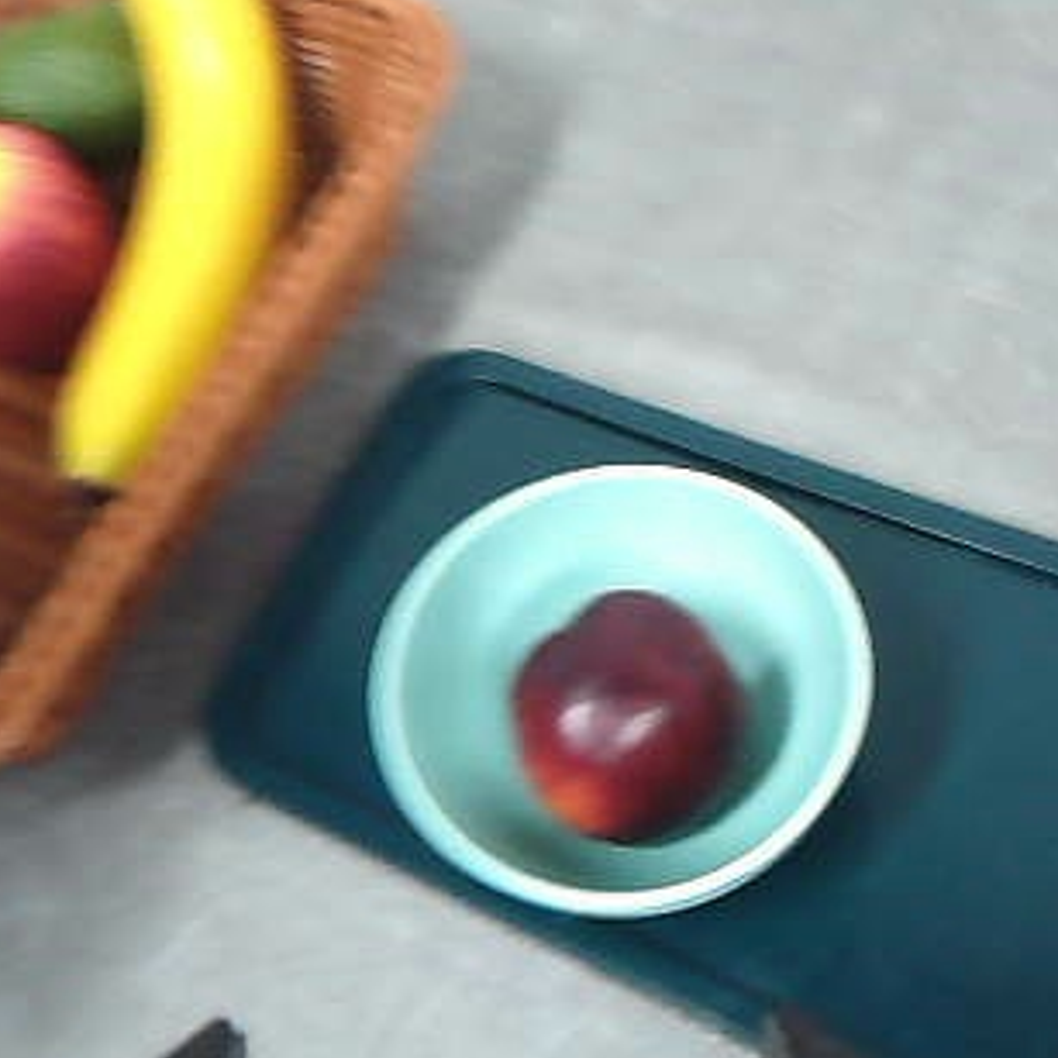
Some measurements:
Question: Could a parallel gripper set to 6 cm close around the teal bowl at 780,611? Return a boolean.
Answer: false

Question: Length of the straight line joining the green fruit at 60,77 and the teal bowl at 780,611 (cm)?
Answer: 29.3 cm

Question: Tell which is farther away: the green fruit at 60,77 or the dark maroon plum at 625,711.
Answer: the green fruit

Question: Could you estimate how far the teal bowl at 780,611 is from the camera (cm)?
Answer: 40.9 cm

